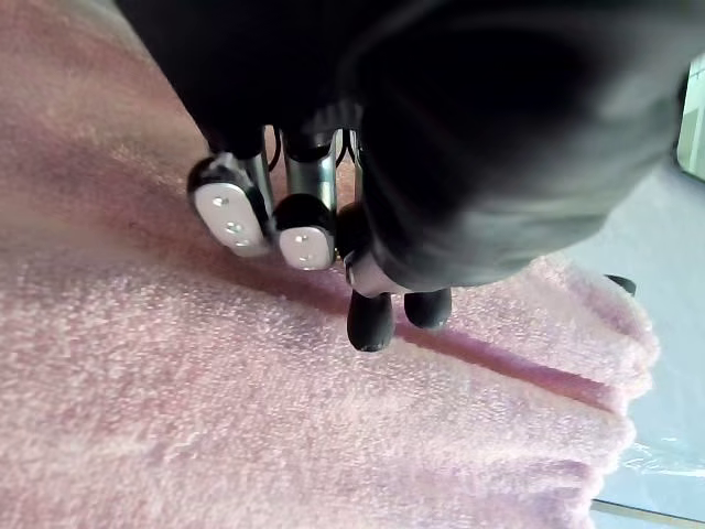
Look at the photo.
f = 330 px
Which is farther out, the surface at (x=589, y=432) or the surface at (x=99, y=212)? the surface at (x=589, y=432)
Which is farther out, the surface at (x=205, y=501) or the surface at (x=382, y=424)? the surface at (x=382, y=424)
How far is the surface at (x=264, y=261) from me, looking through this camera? 0.137 meters
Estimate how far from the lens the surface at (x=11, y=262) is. 0.112 meters
